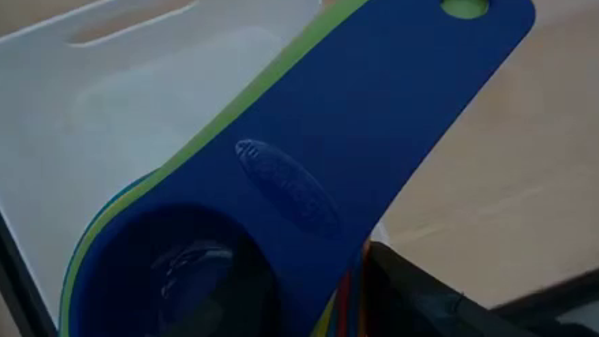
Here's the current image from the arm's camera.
Pixel (442, 191) has a depth from the camera of 0.26 m.
The camera is separated from the stacked handles @ (329, 328) by 0.09 m.
Along the camera's viewing axis, the measuring cups @ (295, 198) is 0.09 m out.
The camera sees the white basket @ (119, 90) at a depth of 0.24 m.
Between pixel (508, 150) and pixel (242, 130), the more distant from the lens is pixel (508, 150).
The distance of the white basket @ (119, 90) from the stacked handles @ (329, 328) is about 0.19 m.
A straight line from the measuring cups @ (295, 198) to pixel (455, 149) would be 0.20 m long.
Measured from the camera, pixel (258, 70) is 0.24 m away.
